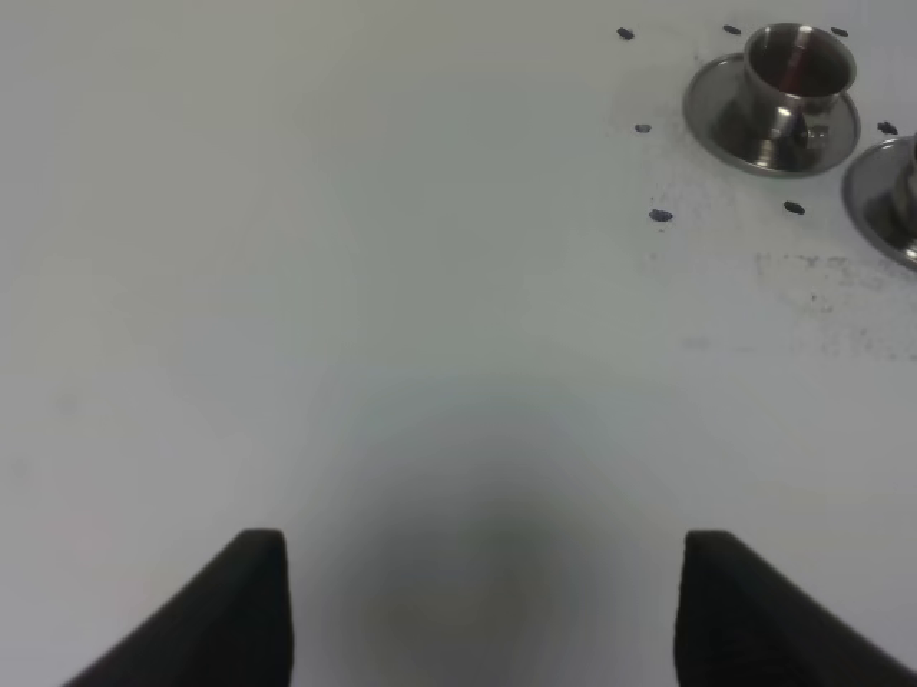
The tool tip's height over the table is 0.207 m.
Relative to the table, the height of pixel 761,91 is 0.035 m.
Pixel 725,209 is 0.000 m above the table.
